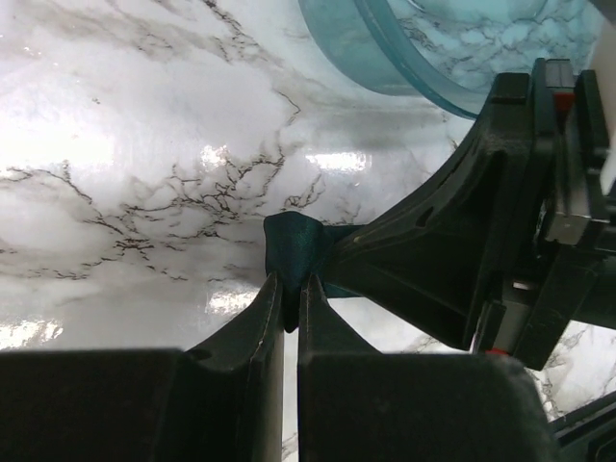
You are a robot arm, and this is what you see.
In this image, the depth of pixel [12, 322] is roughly 6 inches.
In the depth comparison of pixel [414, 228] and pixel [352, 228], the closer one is pixel [414, 228].
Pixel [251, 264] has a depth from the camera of 8 inches.
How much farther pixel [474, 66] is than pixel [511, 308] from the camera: 5 inches.
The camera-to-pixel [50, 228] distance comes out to 6 inches.
